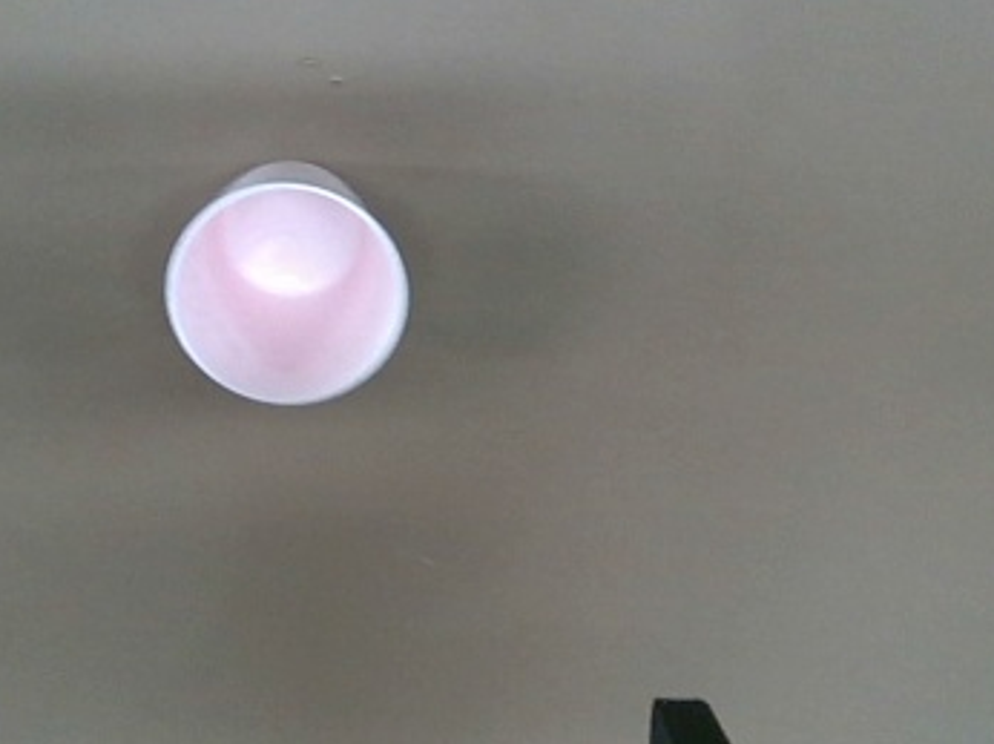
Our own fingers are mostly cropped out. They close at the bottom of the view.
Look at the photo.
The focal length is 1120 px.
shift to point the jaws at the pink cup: left: 35 millimetres / up: 48 millimetres
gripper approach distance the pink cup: 278 millimetres
